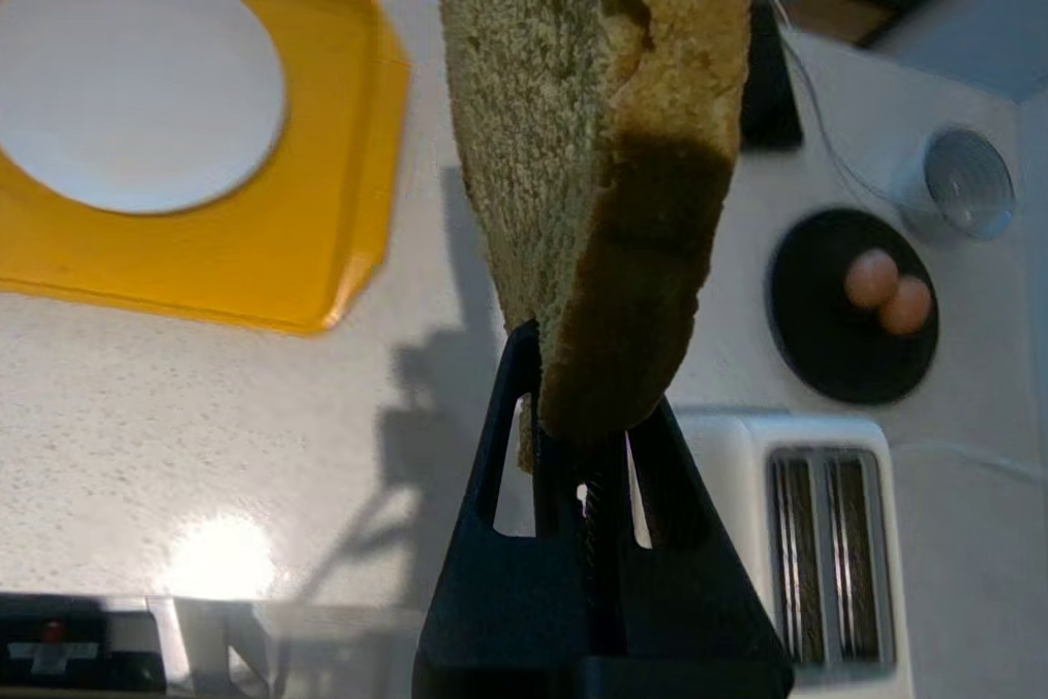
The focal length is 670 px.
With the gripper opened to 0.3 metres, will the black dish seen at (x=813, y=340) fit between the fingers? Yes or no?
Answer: yes
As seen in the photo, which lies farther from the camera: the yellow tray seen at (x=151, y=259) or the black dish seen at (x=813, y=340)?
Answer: The black dish sits farther back.
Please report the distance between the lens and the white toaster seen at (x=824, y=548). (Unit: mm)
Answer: The white toaster seen at (x=824, y=548) sits about 423 millimetres away.
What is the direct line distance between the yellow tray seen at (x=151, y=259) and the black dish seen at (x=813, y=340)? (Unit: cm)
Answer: Approximately 54.5 centimetres.
